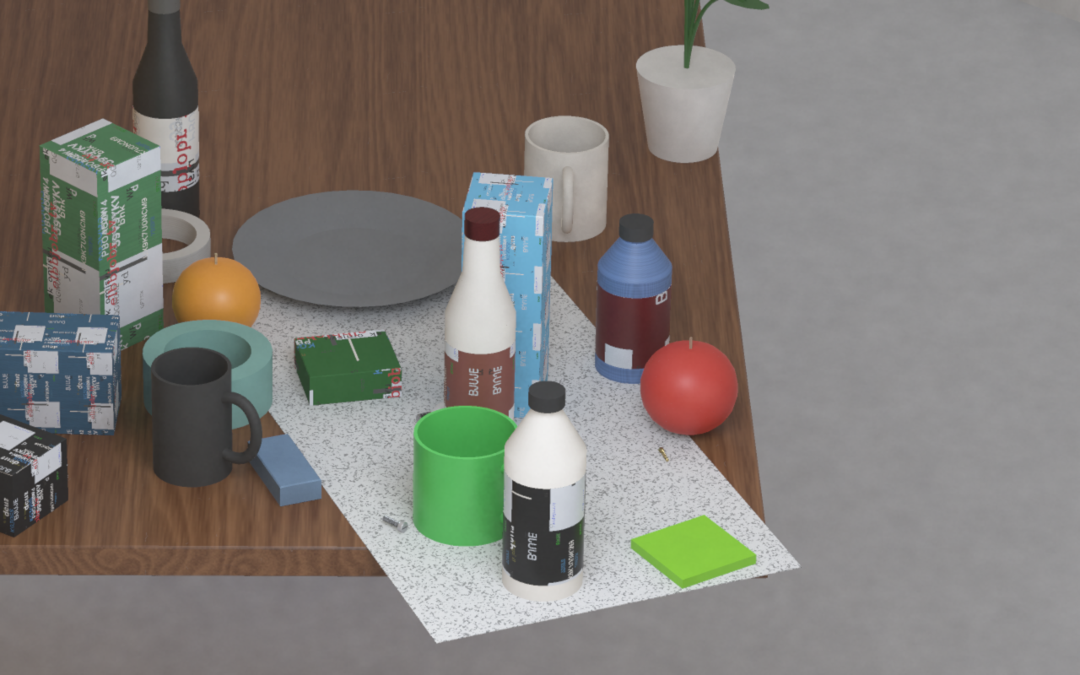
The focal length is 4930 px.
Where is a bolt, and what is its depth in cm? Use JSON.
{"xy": [396, 523], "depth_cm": 410.5}
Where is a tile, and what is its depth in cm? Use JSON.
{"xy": [693, 551], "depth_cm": 407.1}
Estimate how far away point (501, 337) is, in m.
4.14
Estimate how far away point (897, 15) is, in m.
7.20
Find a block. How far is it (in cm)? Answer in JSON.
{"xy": [286, 471], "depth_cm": 415.0}
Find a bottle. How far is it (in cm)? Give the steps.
Location: (632, 301)
Endpoints: (630, 383), (636, 214)
Size in pixels = sqrt((636 - 630)**2 + (383 - 214)**2) = 169 px
Real size ~ 15.3 cm
Depth = focal length * real size / size in pixels = 4930 * 15.3 / 169 = 446.3 cm
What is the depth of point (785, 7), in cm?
721.4
